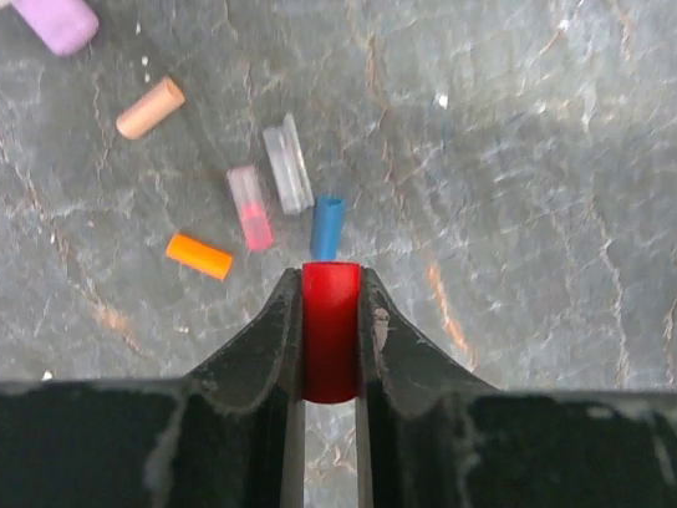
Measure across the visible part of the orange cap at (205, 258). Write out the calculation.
Real size ≈ 3.0 cm
Opposite edges: (170, 243), (228, 268)
Apparent size = √((228 - 170)² + (268 - 243)²) = 63 px
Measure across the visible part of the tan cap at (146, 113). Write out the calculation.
Real size ≈ 3.3 cm
Opposite edges: (122, 134), (177, 87)
Apparent size = √((177 - 122)² + (134 - 87)²) = 72 px
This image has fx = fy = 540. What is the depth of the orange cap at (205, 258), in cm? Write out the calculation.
Depth = focal length × real size / apparent size = 540 × 3.0 / 63 = 25.7 cm
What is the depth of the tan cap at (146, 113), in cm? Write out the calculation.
Depth = focal length × real size / apparent size = 540 × 3.3 / 72 = 24.8 cm
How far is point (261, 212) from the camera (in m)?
0.250
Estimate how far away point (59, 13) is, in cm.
21.2
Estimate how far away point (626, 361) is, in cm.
28.3
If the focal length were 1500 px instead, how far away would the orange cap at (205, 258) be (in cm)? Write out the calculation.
Depth = focal length × real size / apparent size = 1500 × 3.0 / 63 = 71.4 cm
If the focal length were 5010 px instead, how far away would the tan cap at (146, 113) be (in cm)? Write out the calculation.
Depth = focal length × real size / apparent size = 5010 × 3.3 / 72 = 229.6 cm
